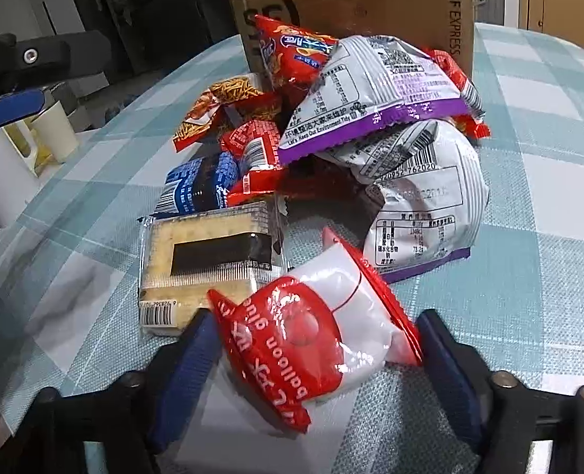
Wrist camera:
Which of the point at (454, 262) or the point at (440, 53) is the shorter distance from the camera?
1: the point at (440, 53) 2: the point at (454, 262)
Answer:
2
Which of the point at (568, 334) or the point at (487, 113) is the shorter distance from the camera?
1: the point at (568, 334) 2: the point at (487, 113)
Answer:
1
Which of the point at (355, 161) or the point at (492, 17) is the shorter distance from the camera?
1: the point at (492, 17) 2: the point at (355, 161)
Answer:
2
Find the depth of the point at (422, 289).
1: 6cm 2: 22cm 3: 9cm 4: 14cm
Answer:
4
